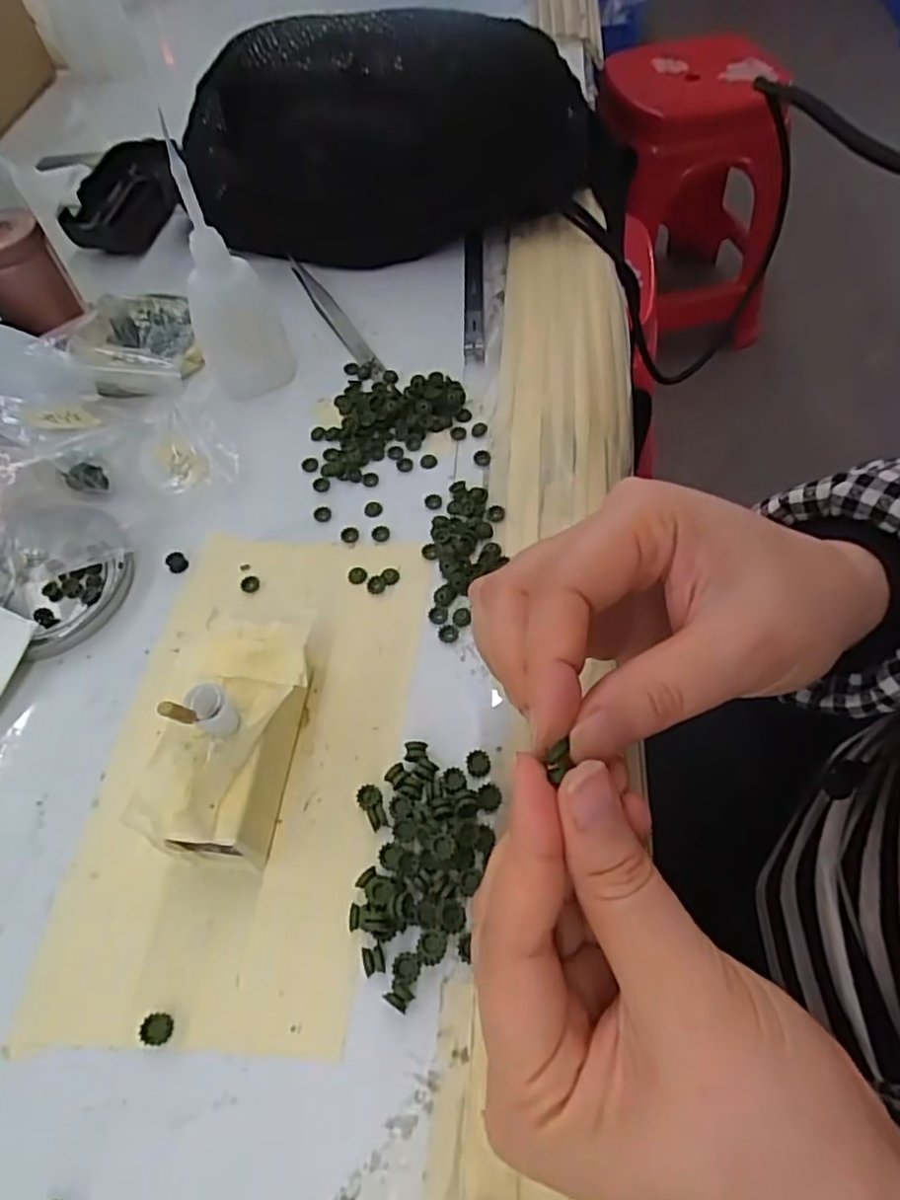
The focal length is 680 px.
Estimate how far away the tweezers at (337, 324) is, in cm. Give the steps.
Edges: (291, 259), (379, 376)
True size parallel to the image plane ≈ 8.6 cm
Apparent size = √((379 − 291)² + (376 − 259)²) = 146 px
Depth = focal length × true size / apparent size = 680 × 8.6 / 146 = 40.1 cm
